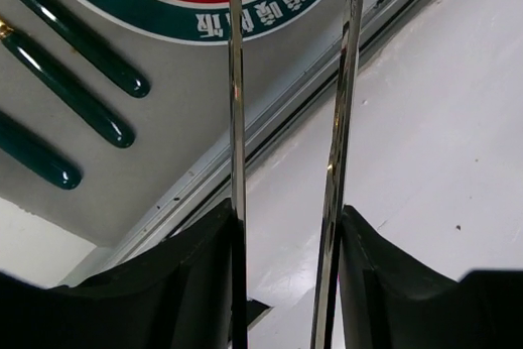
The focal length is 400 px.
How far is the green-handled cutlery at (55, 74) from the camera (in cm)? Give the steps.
Actual size: about 1.4 cm
Endpoints: (46, 85), (64, 66)
Size in pixels = sqrt((64 - 46)^2 + (85 - 66)^2) = 26 px
Depth = focal length * actual size / size in pixels = 400 * 1.4 / 26 = 21.5 cm
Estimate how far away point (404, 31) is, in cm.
29.7
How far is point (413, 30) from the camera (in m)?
0.300
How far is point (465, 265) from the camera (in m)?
0.486
